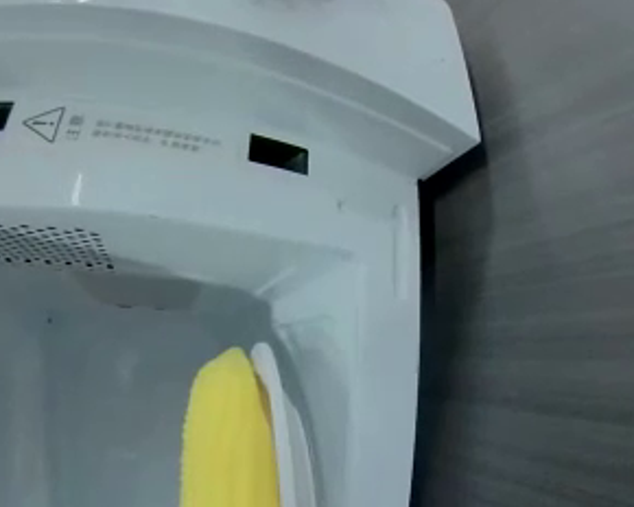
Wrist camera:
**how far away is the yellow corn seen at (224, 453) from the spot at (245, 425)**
1.3 centimeters

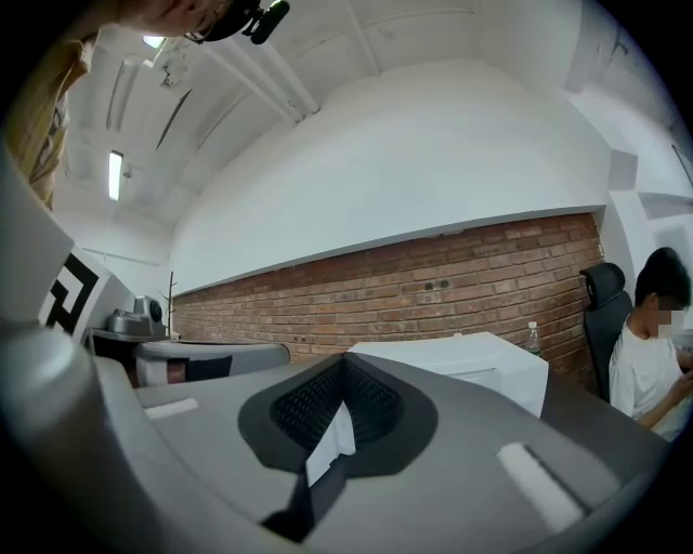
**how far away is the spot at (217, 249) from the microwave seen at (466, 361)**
189.4 centimeters

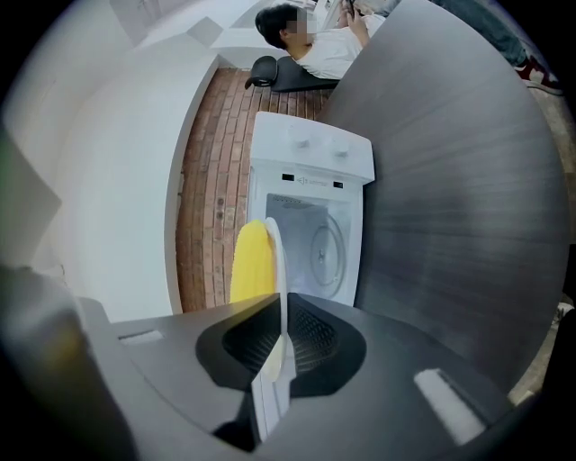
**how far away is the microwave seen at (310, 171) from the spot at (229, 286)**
71.0 centimeters

